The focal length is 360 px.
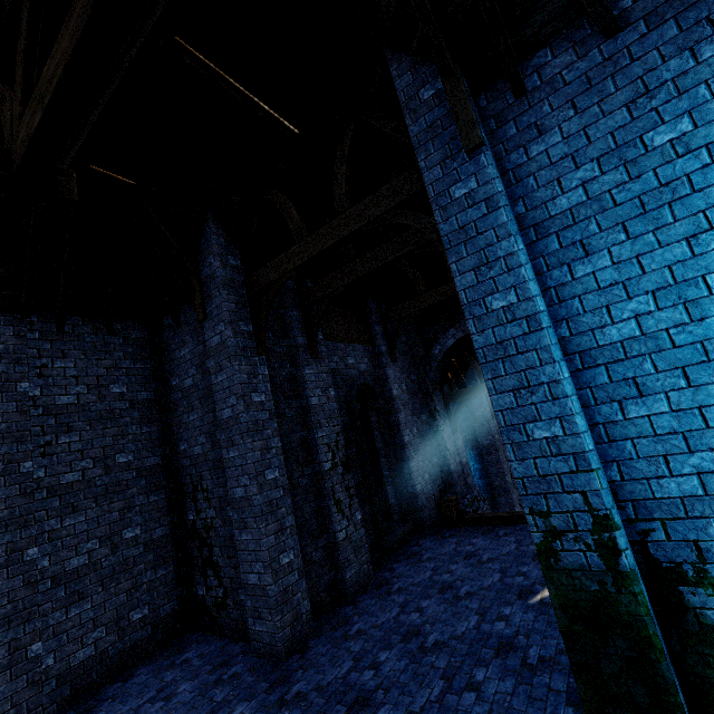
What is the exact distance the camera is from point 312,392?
330 inches

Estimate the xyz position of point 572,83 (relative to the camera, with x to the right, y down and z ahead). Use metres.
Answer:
(2.41, -3.06, 3.98)

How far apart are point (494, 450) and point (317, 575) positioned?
13610mm

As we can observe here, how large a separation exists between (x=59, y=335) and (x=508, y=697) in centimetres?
977

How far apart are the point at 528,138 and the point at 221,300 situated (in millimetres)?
5738

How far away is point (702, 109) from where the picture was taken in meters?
3.36

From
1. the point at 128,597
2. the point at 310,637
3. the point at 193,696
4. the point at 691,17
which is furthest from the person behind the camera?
the point at 128,597

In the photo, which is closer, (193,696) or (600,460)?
(600,460)

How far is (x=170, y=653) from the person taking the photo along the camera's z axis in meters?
7.01

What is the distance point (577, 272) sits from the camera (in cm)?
390

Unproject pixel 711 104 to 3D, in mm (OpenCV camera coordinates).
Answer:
(3304, -2357, 3330)

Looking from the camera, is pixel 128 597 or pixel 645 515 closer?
pixel 645 515

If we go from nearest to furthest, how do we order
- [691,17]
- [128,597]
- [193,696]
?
[691,17] → [193,696] → [128,597]

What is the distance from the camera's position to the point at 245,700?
16.9 ft

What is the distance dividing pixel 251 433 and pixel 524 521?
7.54 m

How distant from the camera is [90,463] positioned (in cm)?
730

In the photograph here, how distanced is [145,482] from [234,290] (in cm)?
477

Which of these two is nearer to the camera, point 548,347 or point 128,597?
point 548,347

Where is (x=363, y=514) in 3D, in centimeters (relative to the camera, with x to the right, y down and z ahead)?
(15, 395, 894)

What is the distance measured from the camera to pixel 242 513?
6.54m

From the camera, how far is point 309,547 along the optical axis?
24.0 ft

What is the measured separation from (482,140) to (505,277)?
64.5 inches

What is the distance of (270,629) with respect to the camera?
602 cm
